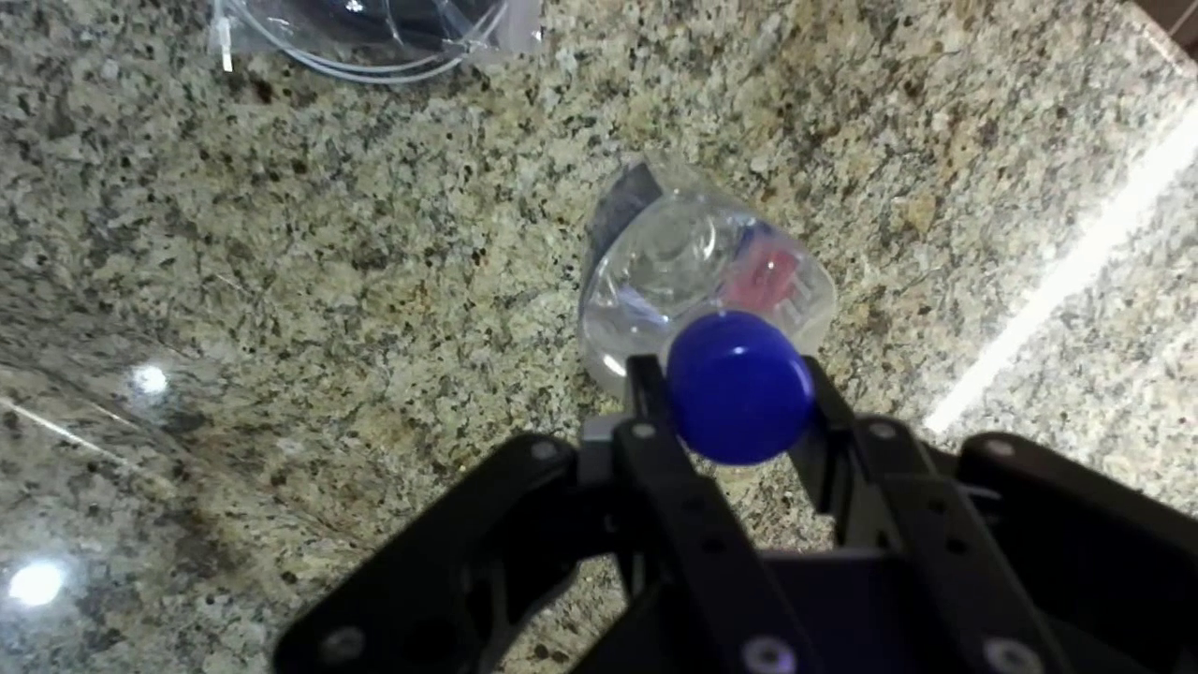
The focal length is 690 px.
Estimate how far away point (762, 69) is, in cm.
37.9
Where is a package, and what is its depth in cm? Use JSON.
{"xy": [368, 40], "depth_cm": 36.2}
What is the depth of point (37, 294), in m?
0.37
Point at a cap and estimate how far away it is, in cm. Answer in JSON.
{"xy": [737, 377], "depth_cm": 14.5}
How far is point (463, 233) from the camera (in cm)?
39.4
